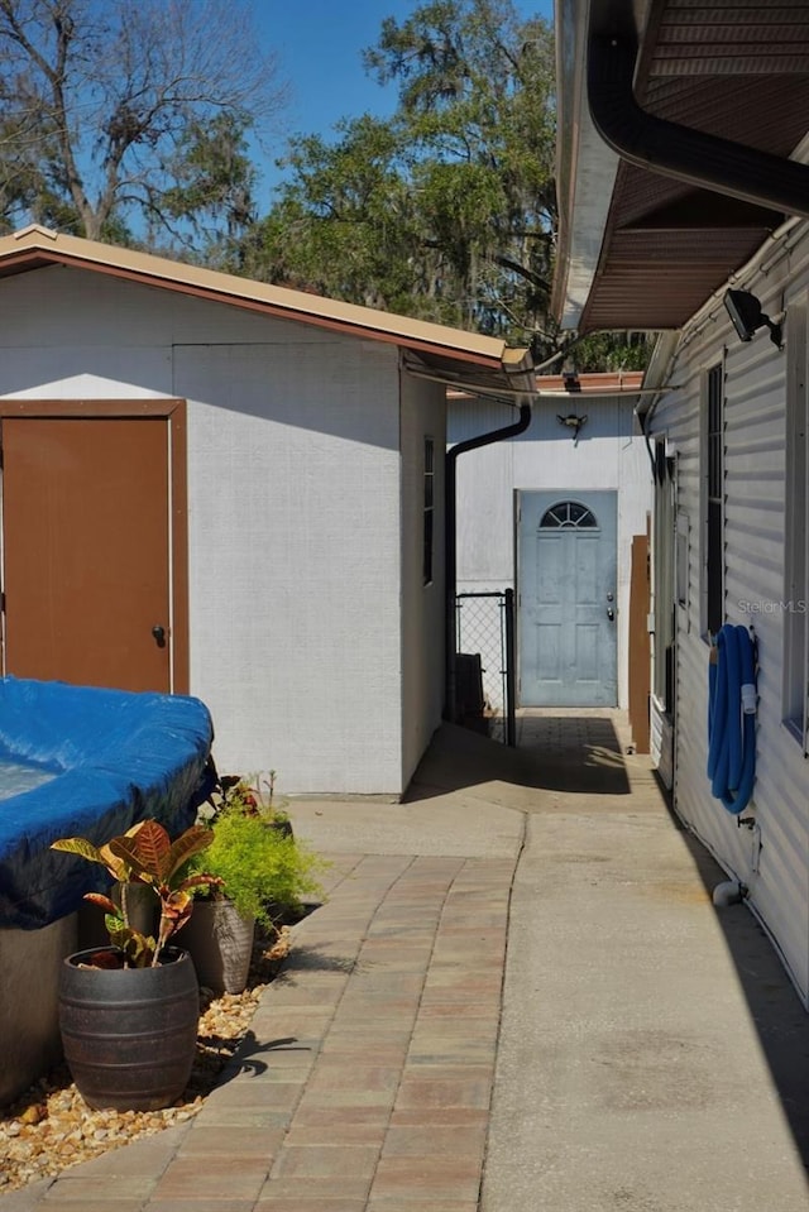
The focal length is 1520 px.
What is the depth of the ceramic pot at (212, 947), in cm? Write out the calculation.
Edges: (216, 900), (217, 995)
Actual size: about 35.4 cm
Size in the image = sqrt((217 - 216)^2 + (995 - 900)^2) = 95 px
Distance = focal length * actual size / size in the image = 1520 * 35.4 / 95 = 566.4 cm
